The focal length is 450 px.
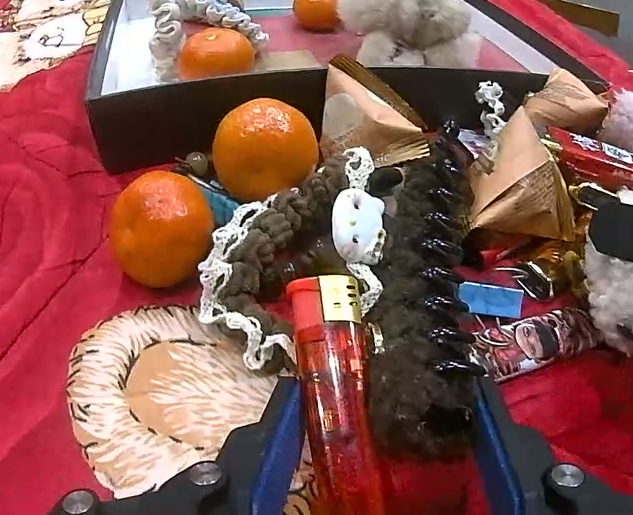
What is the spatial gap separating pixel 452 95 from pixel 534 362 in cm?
14.3

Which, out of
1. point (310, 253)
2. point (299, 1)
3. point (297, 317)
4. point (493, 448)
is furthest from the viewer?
point (299, 1)

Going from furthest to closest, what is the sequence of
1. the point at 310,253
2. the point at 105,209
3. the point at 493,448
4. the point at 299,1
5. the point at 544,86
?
1. the point at 299,1
2. the point at 544,86
3. the point at 105,209
4. the point at 310,253
5. the point at 493,448

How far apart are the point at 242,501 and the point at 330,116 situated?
5.83 inches

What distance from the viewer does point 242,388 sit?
126mm

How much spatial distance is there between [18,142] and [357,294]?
0.202m

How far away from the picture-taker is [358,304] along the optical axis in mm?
124

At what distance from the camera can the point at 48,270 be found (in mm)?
147

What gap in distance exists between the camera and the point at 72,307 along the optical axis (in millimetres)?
138

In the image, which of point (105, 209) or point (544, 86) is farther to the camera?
point (544, 86)

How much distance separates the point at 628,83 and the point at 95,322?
489mm

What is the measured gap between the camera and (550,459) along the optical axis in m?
0.075

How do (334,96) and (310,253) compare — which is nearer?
(310,253)

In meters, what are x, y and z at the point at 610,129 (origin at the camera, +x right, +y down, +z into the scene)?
(0.142, -0.066, 0.176)

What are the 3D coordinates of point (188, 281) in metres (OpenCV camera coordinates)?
(-0.045, 0.008, 0.150)

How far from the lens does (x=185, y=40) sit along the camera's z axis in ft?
0.716

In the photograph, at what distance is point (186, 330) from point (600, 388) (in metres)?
0.148

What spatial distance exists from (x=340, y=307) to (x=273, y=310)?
30 mm

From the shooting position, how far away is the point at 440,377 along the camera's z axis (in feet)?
0.345

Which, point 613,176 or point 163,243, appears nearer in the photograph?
point 163,243

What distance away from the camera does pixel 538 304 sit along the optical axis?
0.155 m

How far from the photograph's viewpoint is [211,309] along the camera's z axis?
133mm

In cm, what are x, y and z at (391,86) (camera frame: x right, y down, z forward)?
(3.3, -8.1, 19.8)
